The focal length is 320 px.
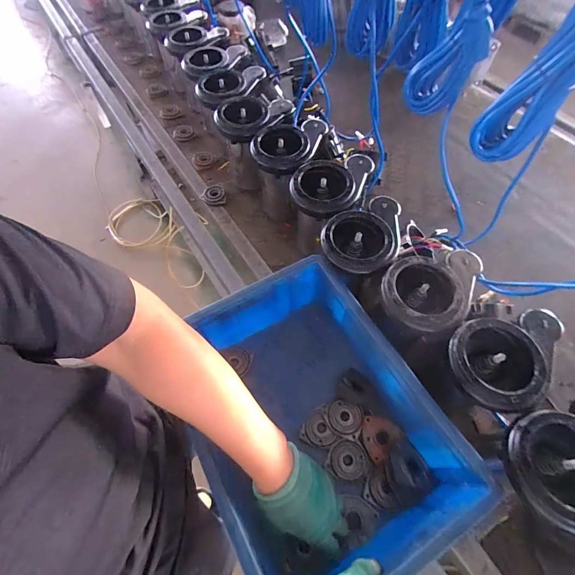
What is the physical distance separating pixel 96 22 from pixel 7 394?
169.4cm

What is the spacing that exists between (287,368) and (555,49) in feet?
1.76

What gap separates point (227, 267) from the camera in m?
0.71

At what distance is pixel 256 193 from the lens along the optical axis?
31.82 inches

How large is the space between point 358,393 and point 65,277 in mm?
459

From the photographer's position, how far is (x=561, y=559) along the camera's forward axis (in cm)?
44.0

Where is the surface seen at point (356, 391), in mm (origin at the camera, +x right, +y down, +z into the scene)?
(118, 178, 548)

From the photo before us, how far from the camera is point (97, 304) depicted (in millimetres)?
265

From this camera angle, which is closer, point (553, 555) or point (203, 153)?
point (553, 555)

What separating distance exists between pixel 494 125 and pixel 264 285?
0.37 meters

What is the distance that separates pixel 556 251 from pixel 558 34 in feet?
1.96

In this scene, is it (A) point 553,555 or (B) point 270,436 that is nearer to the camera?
(B) point 270,436

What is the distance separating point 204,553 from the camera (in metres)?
0.51

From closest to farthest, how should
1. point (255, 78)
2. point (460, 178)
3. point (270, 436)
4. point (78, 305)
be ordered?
point (78, 305) → point (270, 436) → point (255, 78) → point (460, 178)

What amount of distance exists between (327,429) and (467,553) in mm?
255

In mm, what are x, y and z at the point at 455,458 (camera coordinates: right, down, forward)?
(225, 229, 431)

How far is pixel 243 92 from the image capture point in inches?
28.81

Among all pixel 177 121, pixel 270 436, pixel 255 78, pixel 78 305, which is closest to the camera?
pixel 78 305

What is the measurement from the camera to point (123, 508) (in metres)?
0.31

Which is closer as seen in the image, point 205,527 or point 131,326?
point 131,326

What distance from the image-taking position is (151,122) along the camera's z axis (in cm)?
95.8

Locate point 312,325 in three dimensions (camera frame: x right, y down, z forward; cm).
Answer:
(4.8, 7.5, 62.5)

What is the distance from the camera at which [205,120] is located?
3.269 ft
